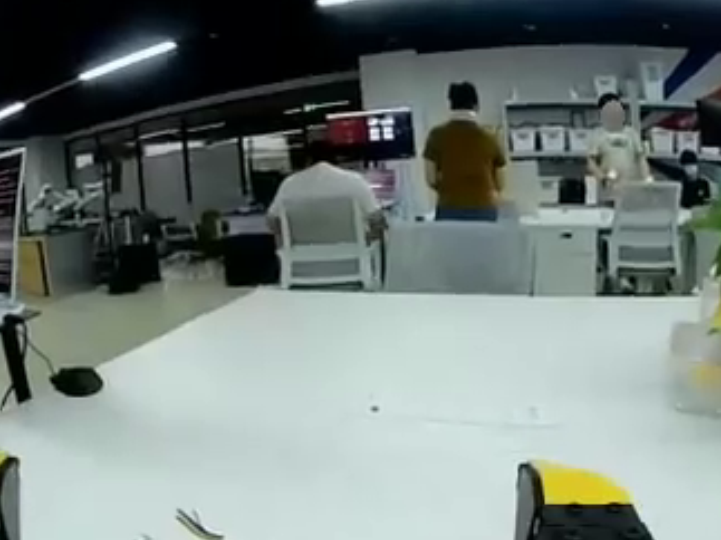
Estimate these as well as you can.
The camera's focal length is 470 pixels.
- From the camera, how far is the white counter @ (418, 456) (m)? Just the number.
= 0.49
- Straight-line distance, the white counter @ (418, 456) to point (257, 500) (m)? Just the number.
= 0.18
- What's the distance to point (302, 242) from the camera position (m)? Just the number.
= 2.63
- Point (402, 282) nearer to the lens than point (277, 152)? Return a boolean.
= true
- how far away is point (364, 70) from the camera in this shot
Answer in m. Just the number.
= 5.42
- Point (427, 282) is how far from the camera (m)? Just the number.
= 1.43
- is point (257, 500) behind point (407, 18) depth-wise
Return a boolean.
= false
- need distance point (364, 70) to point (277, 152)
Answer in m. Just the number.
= 1.50
